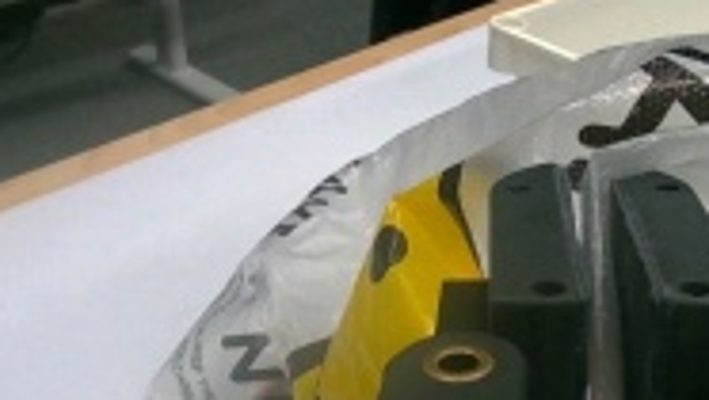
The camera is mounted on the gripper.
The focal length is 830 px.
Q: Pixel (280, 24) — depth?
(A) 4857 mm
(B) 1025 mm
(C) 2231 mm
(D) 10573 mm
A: (C) 2231 mm
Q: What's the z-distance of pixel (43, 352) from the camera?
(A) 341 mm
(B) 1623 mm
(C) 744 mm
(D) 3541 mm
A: (A) 341 mm
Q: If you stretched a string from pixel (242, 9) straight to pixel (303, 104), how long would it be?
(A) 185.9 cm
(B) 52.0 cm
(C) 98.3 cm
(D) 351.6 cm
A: (A) 185.9 cm
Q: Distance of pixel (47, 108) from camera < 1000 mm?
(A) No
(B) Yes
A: (A) No
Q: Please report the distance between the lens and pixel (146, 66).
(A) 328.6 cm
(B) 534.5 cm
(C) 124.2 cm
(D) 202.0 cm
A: (D) 202.0 cm
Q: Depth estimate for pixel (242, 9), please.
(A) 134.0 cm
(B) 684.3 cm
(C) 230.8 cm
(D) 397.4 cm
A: (C) 230.8 cm
